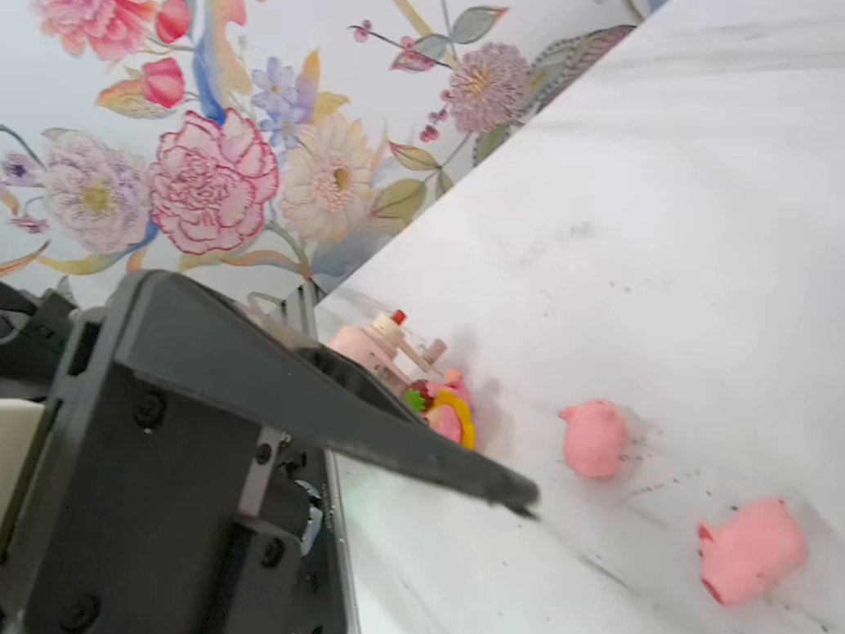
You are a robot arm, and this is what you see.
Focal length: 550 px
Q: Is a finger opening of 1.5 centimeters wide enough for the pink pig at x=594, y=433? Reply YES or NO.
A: NO
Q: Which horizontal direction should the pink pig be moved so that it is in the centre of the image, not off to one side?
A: Left
